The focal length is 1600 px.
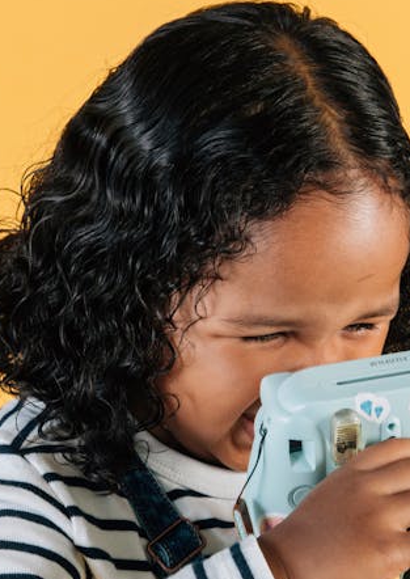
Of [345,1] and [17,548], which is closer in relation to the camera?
[17,548]

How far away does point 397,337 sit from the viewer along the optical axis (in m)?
1.01

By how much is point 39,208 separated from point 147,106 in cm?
10

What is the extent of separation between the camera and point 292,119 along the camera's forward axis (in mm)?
839

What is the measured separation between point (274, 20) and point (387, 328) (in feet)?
0.59

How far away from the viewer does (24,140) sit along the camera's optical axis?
1.87 metres

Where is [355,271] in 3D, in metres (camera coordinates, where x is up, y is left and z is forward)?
(0.01, -0.08, 0.82)

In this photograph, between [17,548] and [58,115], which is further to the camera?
[58,115]

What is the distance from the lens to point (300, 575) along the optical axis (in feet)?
2.24

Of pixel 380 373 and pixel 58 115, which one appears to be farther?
pixel 58 115

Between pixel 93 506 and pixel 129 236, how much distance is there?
0.15m

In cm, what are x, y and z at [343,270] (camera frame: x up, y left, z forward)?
(1, -7, 81)

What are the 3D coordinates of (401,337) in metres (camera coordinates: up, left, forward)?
(-0.03, -0.12, 1.01)

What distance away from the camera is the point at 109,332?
87 cm

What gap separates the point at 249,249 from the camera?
82 centimetres

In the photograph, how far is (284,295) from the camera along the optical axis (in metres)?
0.81

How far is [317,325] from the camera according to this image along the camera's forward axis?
0.81 meters

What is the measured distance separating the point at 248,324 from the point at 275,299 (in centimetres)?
2

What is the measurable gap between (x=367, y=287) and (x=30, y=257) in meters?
0.21

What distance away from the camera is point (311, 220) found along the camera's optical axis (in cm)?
82

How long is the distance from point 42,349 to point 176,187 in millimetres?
140
